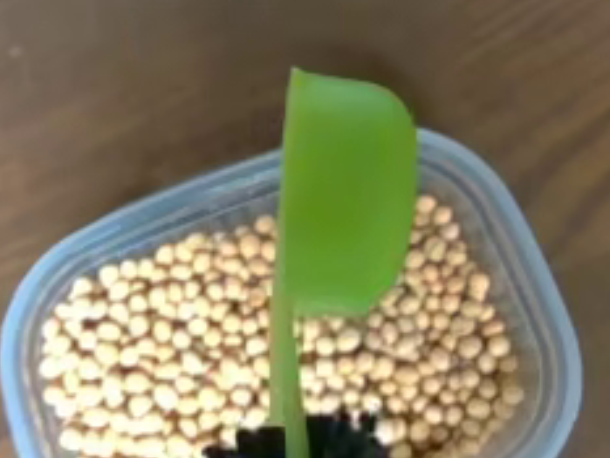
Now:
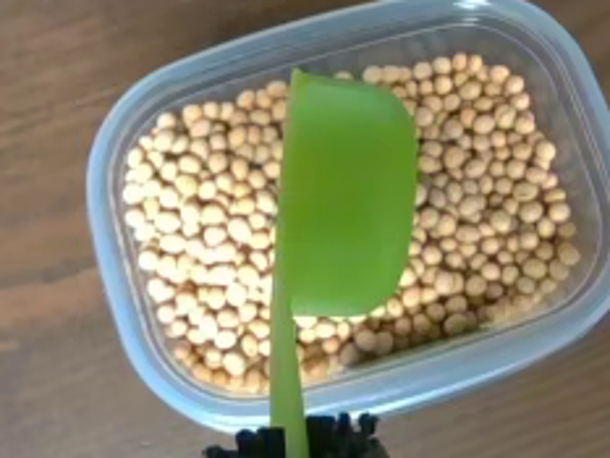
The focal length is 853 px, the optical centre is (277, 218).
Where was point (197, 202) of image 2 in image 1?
[120, 371]
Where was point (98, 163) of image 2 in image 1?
[11, 334]
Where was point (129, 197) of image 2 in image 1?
[47, 372]
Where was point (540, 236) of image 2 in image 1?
[481, 373]
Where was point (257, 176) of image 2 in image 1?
[181, 336]
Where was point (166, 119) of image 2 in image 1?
[82, 283]
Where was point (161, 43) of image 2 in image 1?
[81, 185]
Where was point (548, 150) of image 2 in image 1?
[481, 281]
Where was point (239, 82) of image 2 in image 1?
[158, 238]
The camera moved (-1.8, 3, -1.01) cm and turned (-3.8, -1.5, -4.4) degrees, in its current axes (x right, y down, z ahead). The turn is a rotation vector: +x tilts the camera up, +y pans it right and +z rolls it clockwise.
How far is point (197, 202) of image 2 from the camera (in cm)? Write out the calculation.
Match in image 1: (120, 371)
Lens distortion: small
Without the rotation = (120, 371) rotated by (3.8, 1.5, 4.4) degrees = (135, 301)
Shift in y = 301 − 202 = 99 px
Pixels from centre = 301 − 218 = 83 px
Depth = (focal length × move down − pixels from centre × move ahead) / shift = (853 × 3 − 83 × (-1.01)) / 99 = (2559 − (-83.83)) / 99 = 2642.83 / 99 = 26.7 cm
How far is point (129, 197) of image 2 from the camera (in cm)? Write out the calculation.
Match in image 1: (47, 372)
Lens distortion: small
Without the rotation = (47, 372) rotated by (3.8, 1.5, 4.4) degrees = (64, 297)
Shift in y = 297 − 197 = 100 px
Pixels from centre = 297 − 218 = 79 px
Depth = (focal length × move down − pixels from centre × move ahead) / shift = (853 × 3 − 79 × (-1.01)) / 100 = (2559 − (-79.79)) / 100 = 2638.79 / 100 = 26.4 cm
